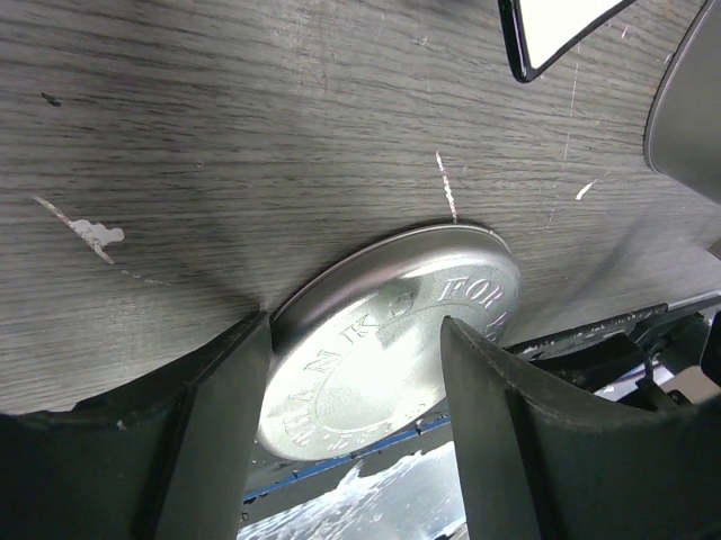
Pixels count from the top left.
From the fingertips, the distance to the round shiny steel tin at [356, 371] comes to 3.4 cm.
